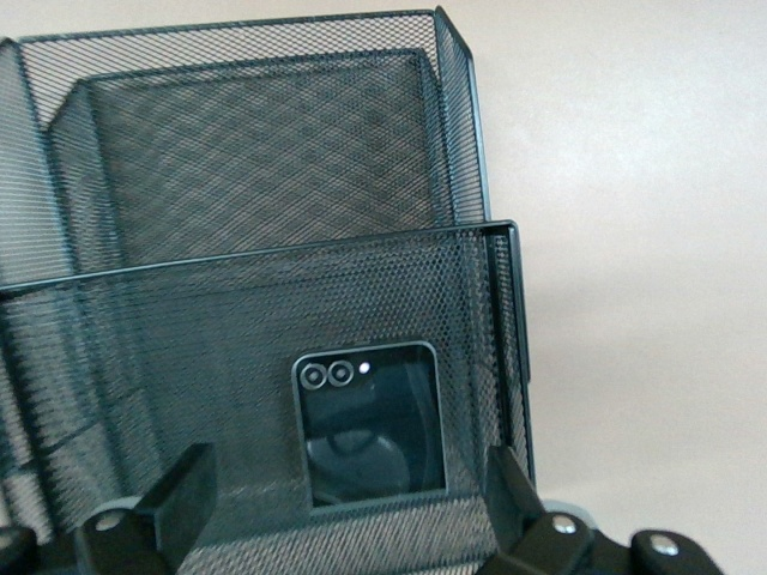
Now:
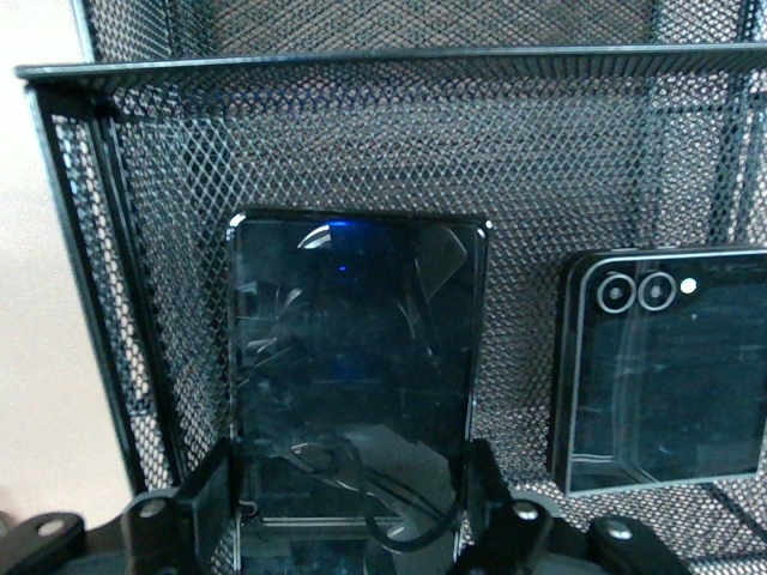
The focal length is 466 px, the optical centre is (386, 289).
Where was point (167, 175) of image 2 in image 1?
[48, 323]
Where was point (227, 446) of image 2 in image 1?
on the gripper
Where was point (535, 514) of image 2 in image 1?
on the gripper
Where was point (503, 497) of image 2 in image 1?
on the gripper
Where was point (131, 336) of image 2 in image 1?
[14, 426]
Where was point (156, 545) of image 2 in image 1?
on the gripper
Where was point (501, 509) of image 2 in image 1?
on the gripper
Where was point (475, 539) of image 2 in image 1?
on the gripper
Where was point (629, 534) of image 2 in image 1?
on the gripper
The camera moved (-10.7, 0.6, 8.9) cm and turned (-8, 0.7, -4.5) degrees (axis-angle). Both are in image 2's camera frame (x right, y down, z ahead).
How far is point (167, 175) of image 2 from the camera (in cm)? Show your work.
Same point in image 1: (48, 323)
Lens distortion: small
With the camera's turn undone = (48, 323) rotated by (8, -0.7, 4.5) degrees = (39, 231)
Parallax in x = 39 - 167 = -128 px
Pixels from centre = 39 - 386 = -347 px
Depth = (focal length * move right - pixels from centre * move ahead) / parallax = (466 * (-10.7) - (-347) * 8.9) / (-128) = (-4986.2 - (-3088.3)) / (-128) = -1897.9 / (-128) = 14.8 cm
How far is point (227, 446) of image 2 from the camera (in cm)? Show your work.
Same point in image 1: it moves with the camera, so can't triangulate
Depth: about 14.3 cm
